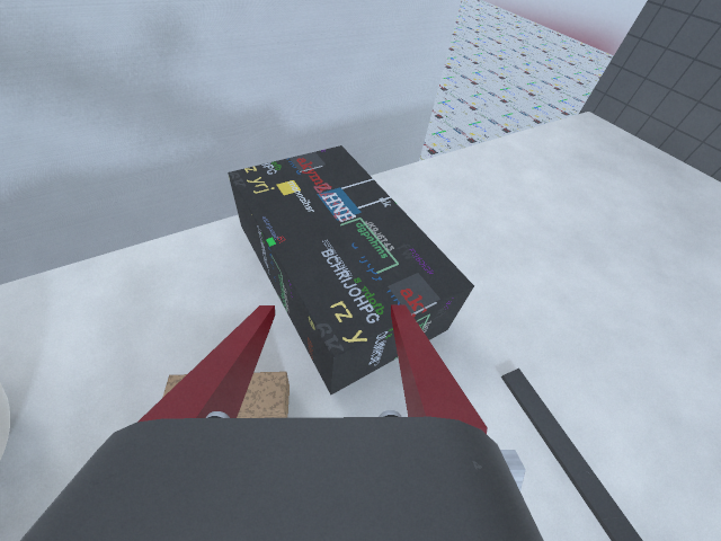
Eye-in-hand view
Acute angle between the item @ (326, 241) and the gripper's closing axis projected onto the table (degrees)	60°
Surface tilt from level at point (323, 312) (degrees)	0°
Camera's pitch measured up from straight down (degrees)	39°
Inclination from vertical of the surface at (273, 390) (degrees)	90°
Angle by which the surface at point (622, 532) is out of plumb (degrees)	90°
